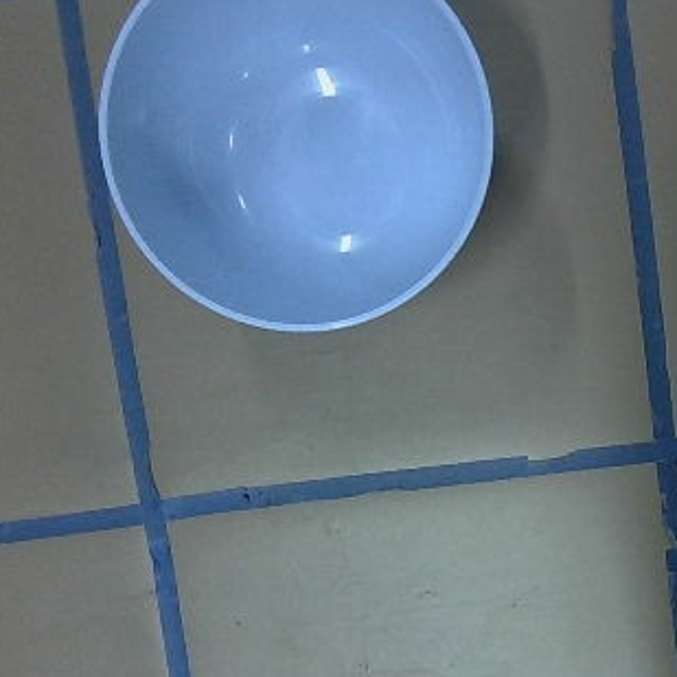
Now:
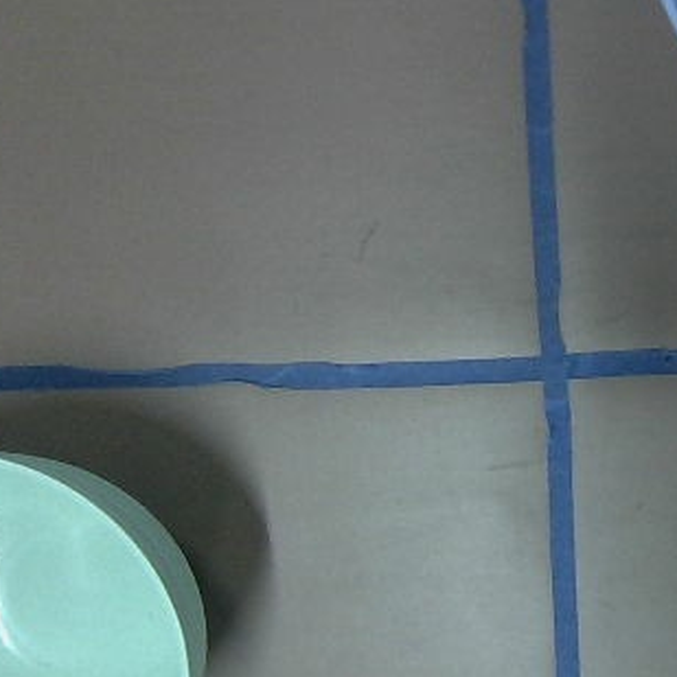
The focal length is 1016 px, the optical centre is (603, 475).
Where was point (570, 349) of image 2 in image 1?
[164, 495]
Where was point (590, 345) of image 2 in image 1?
[180, 490]
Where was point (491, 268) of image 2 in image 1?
[90, 433]
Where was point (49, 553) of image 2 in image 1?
out of view
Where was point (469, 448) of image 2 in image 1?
[88, 587]
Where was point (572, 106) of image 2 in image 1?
[141, 297]
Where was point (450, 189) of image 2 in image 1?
[48, 372]
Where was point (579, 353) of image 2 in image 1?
[172, 498]
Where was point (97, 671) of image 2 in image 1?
out of view
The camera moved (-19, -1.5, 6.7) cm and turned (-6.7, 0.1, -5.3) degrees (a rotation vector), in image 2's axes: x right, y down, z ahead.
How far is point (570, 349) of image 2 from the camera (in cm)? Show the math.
Match in image 1: (164, 495)
Lens distortion: small
With the camera's turn undone = (164, 495) rotated by (6.7, -0.1, 5.3) degrees = (164, 335)
Disparity in x = 164 - 570 = -406 px
Pixels from centre = 164 - 603 = -439 px
Depth = (focal length * move right - pixels from centre * move ahead) / disparity = (1016 * (-19) - (-439) * 6.7) / (-406) = (-19304 - (-2941.3)) / (-406) = -16362.7 / (-406) = 40.3 cm
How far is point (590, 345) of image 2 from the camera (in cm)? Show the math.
Match in image 1: (180, 490)
Lens distortion: small
With the camera's turn undone = (180, 490) rotated by (6.7, -0.1, 5.3) degrees = (181, 331)
Disparity in x = 181 - 590 = -409 px
Pixels from centre = 181 - 603 = -422 px
Depth = (focal length * move right - pixels from centre * move ahead) / disparity = (1016 * (-19) - (-422) * 6.7) / (-409) = (-19304 - (-2827.4)) / (-409) = -16476.6 / (-409) = 40.3 cm
